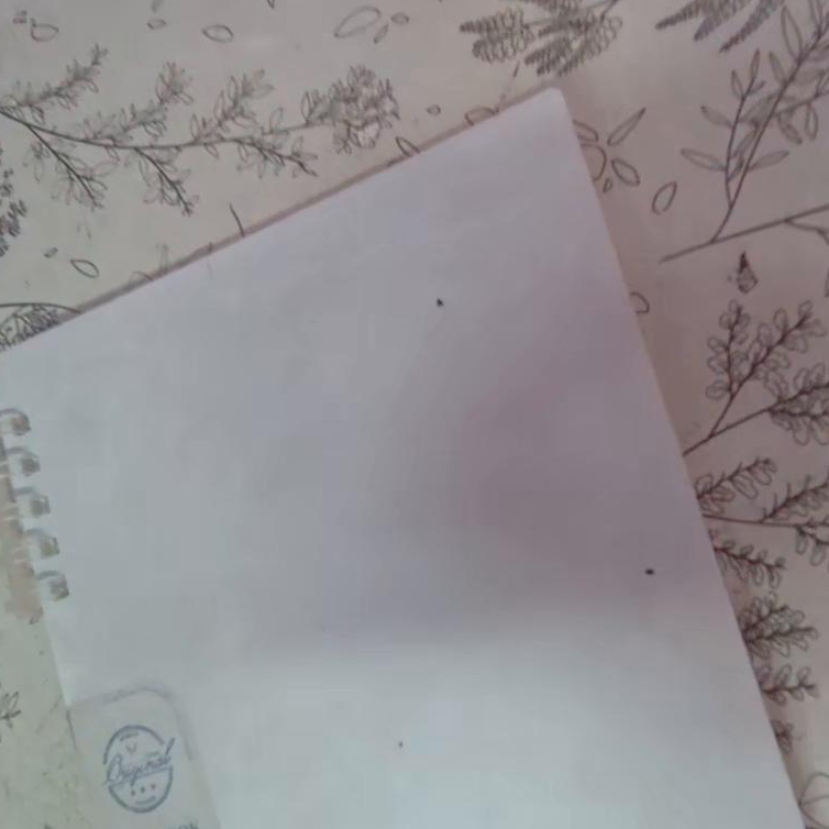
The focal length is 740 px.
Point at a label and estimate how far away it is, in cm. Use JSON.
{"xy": [142, 772], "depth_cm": 17.9}
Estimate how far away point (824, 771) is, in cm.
14.3
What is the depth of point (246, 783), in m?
0.173
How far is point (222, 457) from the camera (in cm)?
17.0
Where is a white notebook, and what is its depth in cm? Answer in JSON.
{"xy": [369, 524], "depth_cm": 16.7}
